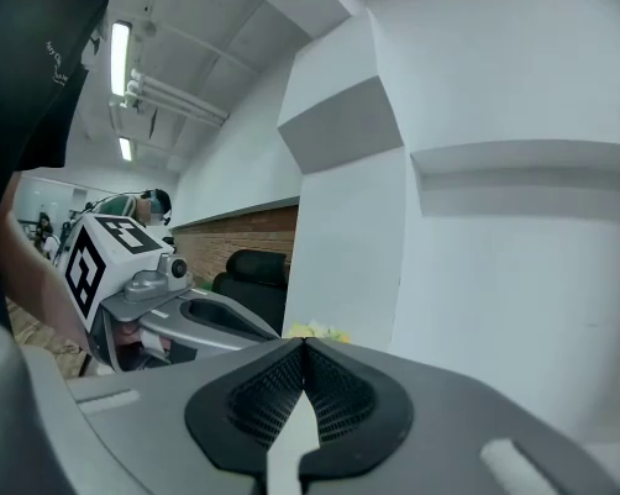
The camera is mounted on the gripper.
[request] Am I right that the spot at <201, 233> is closer to the camera than the spot at <366, 153>, or not?
[reply] no
[request] How much distance separates the camera from the spot at <252, 187>, in m? Number only.
[reply] 1.118
[request] Give me the depth of the spot at <146, 136>. Measure in m. Number only.
[reply] 2.393
[request] Which is the closer of the two, the spot at <395, 247> or the spot at <358, 231>?
[reply] spot at <395, 247>
[request] How far does the camera sit from the spot at <329, 140>, in m? Number only.
[reply] 0.559
[request] How far is the spot at <329, 140> located from the spot at <395, 247>, in m? Number only.
[reply] 0.398
